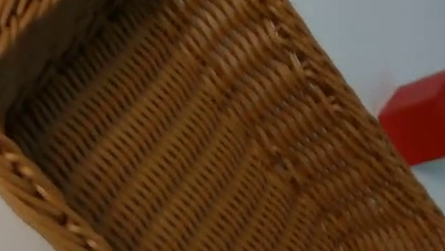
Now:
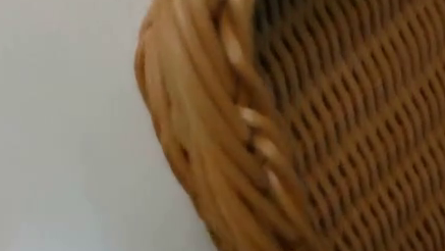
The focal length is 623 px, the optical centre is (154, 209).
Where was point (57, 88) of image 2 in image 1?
out of view
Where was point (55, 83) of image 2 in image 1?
out of view
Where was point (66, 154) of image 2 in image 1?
out of view
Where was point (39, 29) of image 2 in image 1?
out of view
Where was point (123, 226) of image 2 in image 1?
out of view
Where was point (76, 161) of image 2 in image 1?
out of view
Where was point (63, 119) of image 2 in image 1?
out of view
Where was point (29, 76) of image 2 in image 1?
out of view
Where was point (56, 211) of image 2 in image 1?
out of view
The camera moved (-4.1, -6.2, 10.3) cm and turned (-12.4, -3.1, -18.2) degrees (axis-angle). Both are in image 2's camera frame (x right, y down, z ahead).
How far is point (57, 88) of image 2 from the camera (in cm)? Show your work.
Match in image 1: out of view, so can't triangulate
Estimated depth ≈ 16.8 cm
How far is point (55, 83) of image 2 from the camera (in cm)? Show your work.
Match in image 1: out of view, so can't triangulate
Estimated depth ≈ 16.7 cm
